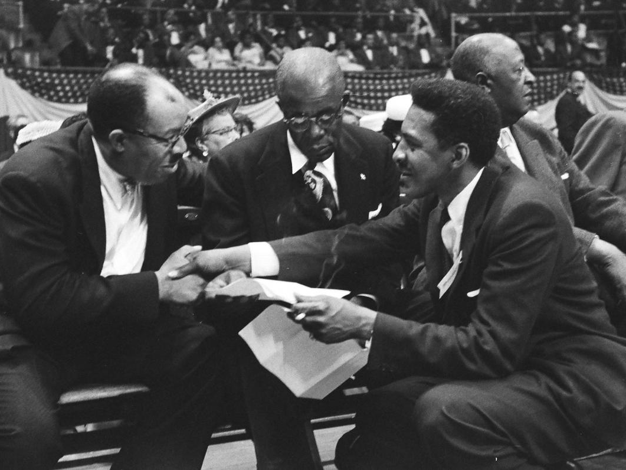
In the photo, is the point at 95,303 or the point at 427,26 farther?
the point at 427,26

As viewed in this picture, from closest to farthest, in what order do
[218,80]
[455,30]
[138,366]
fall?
[138,366] → [218,80] → [455,30]

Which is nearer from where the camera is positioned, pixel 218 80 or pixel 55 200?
pixel 55 200

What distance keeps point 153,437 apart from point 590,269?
1.70m

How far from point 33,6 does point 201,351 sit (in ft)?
38.7

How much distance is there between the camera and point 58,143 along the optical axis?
2590 mm

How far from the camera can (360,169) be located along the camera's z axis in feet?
9.98

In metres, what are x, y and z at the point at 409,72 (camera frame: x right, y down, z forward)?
(1.51, -2.55, 13.09)

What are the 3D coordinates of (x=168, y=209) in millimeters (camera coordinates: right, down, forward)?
(-498, -88, 2846)

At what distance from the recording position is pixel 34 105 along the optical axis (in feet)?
36.1

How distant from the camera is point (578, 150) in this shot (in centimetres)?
378

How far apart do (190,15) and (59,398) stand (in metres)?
12.7

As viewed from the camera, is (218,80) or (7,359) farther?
(218,80)

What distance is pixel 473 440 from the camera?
2208 mm

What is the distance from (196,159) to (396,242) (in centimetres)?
147

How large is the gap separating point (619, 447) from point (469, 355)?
586 mm

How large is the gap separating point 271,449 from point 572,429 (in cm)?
91

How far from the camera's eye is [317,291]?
2.30 metres

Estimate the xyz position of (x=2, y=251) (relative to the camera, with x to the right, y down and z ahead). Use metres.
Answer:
(-0.90, 0.05, 2.39)

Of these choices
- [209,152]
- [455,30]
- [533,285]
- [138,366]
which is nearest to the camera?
[533,285]

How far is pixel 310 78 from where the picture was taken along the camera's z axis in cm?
291

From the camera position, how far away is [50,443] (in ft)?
7.41

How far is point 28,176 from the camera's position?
2.41 metres
